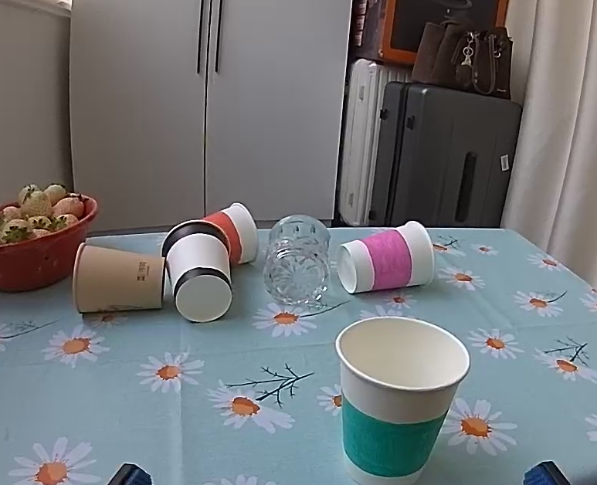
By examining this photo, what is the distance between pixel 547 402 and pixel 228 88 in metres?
1.55

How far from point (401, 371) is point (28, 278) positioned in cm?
41.9

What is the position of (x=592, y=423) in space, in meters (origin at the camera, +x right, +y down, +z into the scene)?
(0.244, 0.141, 0.319)

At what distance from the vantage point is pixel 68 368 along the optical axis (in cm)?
36.7

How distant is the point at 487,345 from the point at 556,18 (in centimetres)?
119.5

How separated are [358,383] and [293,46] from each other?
161.3cm

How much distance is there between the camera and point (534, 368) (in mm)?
394

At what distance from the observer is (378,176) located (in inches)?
62.37

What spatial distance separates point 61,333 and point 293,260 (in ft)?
0.79

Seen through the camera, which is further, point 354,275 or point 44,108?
point 44,108

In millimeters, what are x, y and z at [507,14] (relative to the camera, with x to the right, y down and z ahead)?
(684, -828, 1412)

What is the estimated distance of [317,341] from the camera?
1.391ft

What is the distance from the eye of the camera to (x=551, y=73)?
1197mm

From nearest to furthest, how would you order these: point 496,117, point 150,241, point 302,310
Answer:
1. point 302,310
2. point 150,241
3. point 496,117

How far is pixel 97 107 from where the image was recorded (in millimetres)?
1583

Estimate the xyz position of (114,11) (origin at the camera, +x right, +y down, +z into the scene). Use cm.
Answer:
(-65.1, -84.1, 146.8)

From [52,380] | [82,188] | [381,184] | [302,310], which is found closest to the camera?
[52,380]

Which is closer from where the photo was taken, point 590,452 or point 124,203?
point 590,452

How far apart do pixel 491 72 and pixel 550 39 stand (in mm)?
215

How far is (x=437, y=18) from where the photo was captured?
1.41m

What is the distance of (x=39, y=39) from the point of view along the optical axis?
1246 mm

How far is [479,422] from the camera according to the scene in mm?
325
